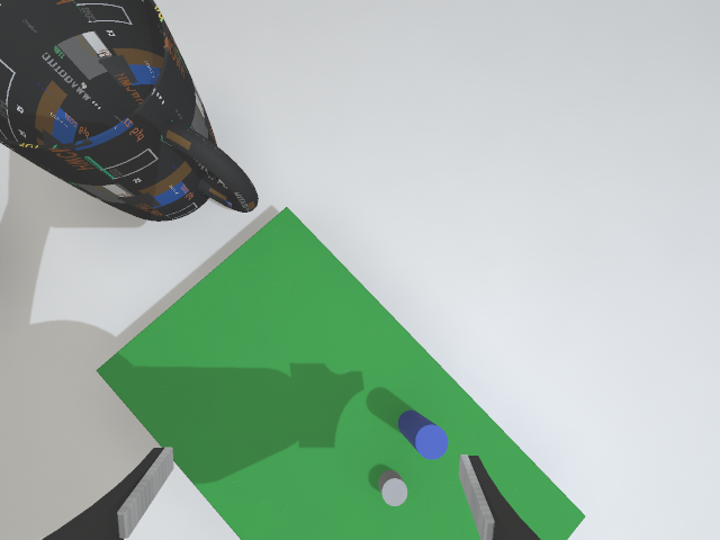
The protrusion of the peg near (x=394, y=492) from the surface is 14 mm.
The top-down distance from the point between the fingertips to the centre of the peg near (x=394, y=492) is 43 mm.
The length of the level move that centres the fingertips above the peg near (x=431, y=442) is 43 mm.
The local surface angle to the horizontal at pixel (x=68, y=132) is 86 degrees.
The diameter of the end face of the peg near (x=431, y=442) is 13 mm.
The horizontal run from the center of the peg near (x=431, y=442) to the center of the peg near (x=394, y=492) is 28 mm.
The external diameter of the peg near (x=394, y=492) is 11 mm.
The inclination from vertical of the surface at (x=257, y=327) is 90 degrees.
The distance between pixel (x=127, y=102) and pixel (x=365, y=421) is 221 mm.
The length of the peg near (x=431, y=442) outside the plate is 44 mm.
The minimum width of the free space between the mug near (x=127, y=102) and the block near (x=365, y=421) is 10 mm.
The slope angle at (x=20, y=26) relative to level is 89 degrees.
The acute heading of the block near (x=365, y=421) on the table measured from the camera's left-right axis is 46 degrees.
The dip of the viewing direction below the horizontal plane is 78 degrees.
